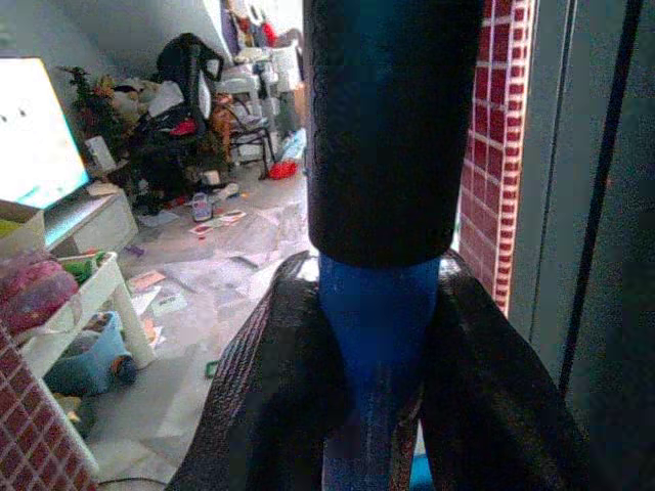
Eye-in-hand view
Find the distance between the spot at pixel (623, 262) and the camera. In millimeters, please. 559
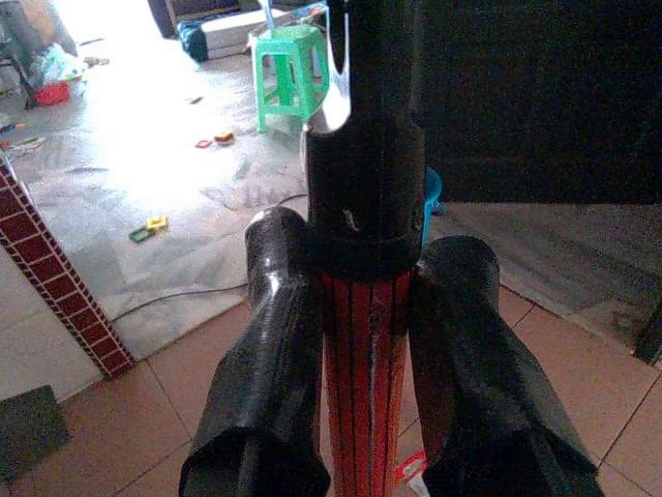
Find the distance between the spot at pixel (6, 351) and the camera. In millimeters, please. 842
